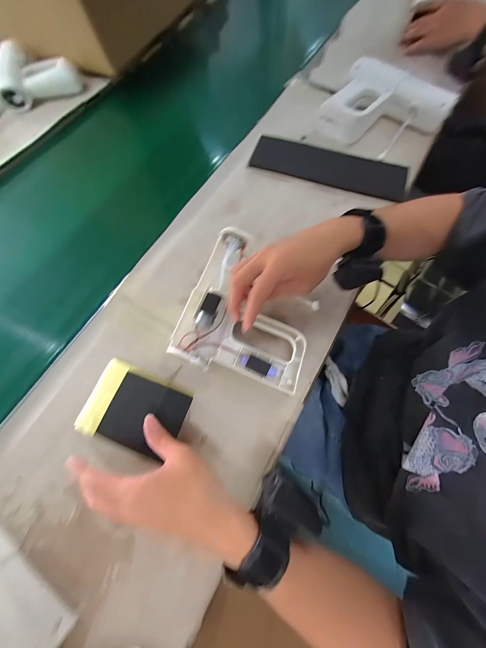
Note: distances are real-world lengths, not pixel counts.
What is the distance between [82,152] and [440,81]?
3.061 feet

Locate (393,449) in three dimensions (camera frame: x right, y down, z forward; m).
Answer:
(0.224, 0.188, 0.369)

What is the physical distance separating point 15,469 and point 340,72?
1.068 metres

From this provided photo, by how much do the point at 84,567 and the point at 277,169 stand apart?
2.225ft

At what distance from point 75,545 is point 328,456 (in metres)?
0.349

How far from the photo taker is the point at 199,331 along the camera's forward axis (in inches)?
14.09

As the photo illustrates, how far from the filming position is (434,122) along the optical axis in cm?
49.2

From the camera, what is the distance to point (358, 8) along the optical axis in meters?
0.675

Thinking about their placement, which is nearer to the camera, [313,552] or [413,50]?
[313,552]

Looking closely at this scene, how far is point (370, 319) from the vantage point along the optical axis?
2.382 ft

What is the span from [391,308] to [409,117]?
30.84 inches

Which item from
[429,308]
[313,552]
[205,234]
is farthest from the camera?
[429,308]

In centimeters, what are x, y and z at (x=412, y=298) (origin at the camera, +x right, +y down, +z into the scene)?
(77.4, -11.8, 112.6)

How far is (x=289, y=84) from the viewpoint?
0.527 m

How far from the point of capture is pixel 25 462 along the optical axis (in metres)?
0.315

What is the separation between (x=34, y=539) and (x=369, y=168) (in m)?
0.778

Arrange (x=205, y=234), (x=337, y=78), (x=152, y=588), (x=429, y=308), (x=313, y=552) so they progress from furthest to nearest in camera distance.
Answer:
(x=429, y=308)
(x=337, y=78)
(x=205, y=234)
(x=152, y=588)
(x=313, y=552)

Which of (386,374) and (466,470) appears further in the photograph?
(386,374)

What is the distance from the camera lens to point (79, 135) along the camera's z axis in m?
0.650

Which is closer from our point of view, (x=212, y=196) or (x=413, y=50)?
(x=212, y=196)

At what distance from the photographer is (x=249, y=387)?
1.152ft

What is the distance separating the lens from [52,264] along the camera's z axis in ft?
2.887

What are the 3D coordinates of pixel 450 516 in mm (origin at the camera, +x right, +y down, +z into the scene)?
(234, 217, 278)
